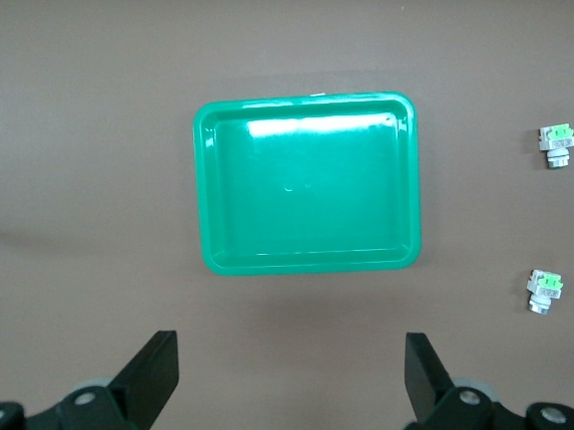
Input: What's the distance between the gripper's fingertips and the green tray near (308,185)?
a. 44.7 cm
b. 25.8 cm
c. 134.3 cm
d. 77.4 cm
Output: a
